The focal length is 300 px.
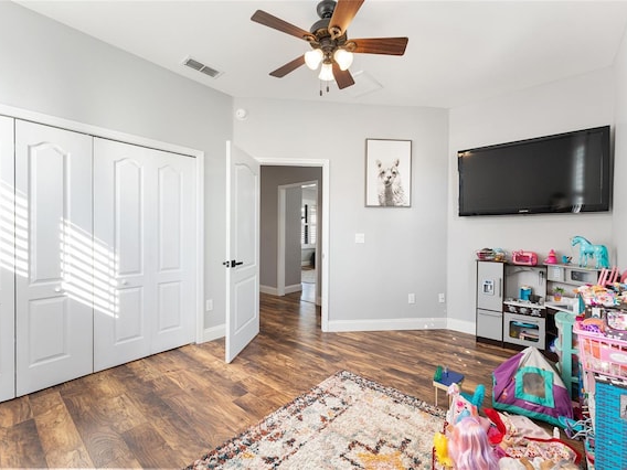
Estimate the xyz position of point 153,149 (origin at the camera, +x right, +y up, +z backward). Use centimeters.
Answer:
(-154, 83, -297)

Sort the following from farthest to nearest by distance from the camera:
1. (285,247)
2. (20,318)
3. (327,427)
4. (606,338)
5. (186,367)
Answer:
(285,247) → (186,367) → (20,318) → (327,427) → (606,338)

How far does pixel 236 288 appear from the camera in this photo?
9.65 ft

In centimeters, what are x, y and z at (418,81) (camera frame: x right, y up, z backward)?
(109, 159, -310)

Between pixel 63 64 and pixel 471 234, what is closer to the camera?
pixel 63 64

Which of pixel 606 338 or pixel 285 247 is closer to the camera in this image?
pixel 606 338

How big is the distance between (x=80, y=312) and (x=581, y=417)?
3.69 metres

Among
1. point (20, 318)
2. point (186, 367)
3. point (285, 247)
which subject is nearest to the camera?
point (20, 318)

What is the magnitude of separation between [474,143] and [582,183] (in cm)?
119

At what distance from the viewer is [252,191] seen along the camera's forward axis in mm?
3405

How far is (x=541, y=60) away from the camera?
2.67m

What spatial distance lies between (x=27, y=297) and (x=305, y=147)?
9.42 feet

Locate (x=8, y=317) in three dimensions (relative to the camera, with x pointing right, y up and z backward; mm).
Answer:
(-2141, -578, -2175)

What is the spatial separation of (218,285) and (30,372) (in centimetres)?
162

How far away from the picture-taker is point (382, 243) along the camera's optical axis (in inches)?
148

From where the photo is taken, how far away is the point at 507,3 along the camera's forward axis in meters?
2.02

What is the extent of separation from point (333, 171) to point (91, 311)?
9.16 ft

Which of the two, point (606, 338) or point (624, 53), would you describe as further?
point (624, 53)

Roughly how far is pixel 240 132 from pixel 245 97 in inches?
16.4

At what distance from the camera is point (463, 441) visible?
3.35ft

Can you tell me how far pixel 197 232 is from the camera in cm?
328

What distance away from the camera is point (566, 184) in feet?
9.25

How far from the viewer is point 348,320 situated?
12.2ft
